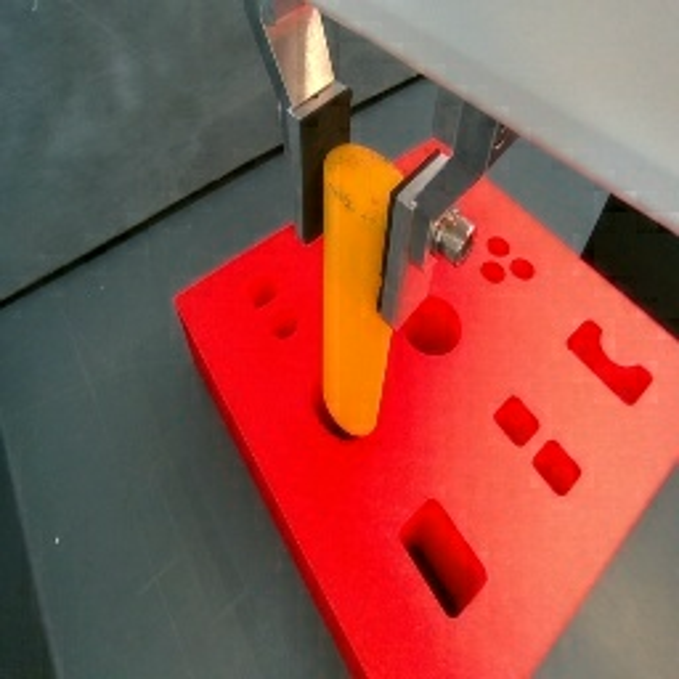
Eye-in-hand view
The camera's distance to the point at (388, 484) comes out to 201 millimetres.
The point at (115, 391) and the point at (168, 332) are 47 millimetres apart.
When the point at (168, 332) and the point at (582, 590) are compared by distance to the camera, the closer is the point at (582, 590).
